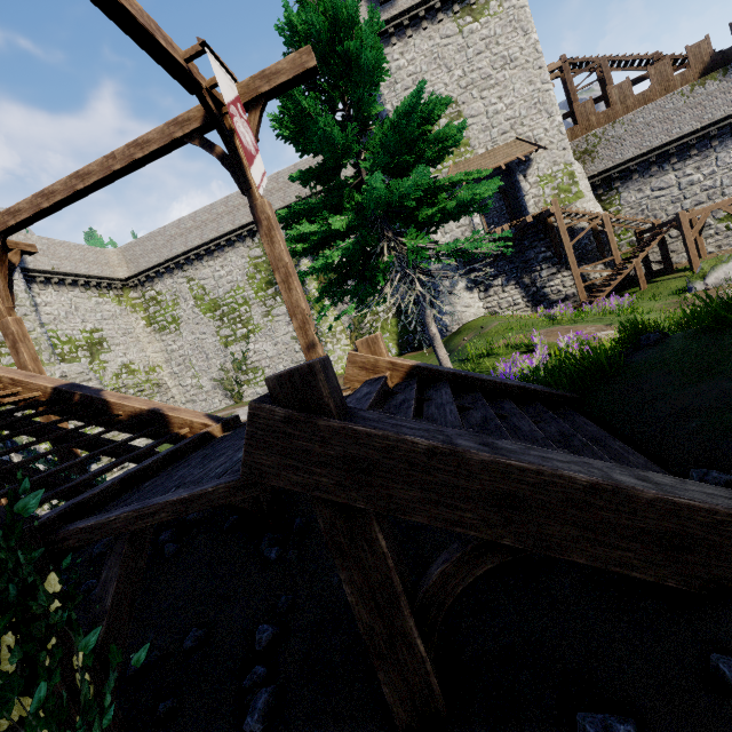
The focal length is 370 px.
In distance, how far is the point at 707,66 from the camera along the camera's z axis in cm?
2142

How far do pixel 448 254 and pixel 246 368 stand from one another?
26.0 metres

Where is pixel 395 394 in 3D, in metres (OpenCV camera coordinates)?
(0.34, 0.33, 4.30)

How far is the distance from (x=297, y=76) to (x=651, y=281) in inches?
880

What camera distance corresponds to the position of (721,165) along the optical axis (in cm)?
2200

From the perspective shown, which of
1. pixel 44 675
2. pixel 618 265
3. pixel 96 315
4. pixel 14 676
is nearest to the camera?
pixel 14 676

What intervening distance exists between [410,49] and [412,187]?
23095mm

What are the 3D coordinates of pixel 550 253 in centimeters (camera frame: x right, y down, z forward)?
(1173, -715, 2323)

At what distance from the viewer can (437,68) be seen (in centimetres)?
2294

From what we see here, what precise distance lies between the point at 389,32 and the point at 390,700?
30.7 meters

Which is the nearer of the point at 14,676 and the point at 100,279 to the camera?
the point at 14,676

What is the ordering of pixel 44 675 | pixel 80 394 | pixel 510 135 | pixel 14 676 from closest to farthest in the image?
pixel 14 676 → pixel 44 675 → pixel 80 394 → pixel 510 135

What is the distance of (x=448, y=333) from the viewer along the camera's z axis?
2475 cm

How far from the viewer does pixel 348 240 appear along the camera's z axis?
788 cm

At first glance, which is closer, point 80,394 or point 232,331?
point 80,394

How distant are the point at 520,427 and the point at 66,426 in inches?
365

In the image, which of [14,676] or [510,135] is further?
[510,135]

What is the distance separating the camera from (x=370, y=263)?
30.5 feet

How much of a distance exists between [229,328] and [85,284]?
35.4ft

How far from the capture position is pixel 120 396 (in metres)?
6.17

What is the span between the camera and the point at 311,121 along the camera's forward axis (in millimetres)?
7332

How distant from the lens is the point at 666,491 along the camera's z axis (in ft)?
6.59

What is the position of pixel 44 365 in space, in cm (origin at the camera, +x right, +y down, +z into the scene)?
(-1316, -2, 1496)
